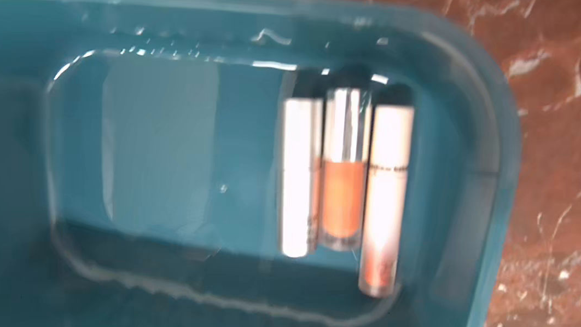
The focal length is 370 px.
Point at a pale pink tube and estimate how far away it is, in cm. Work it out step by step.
Location: (392, 121)
Edge pixels: (376, 297), (394, 105)
Size in the image = √((394 - 376)² + (297 - 105)²) = 193 px
Physical size ≈ 9.3 cm
Depth = focal length × physical size / size in the image = 370 × 9.3 / 193 = 17.8 cm
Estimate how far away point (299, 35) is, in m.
0.156
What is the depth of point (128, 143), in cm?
22.0
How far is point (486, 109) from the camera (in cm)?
12.6
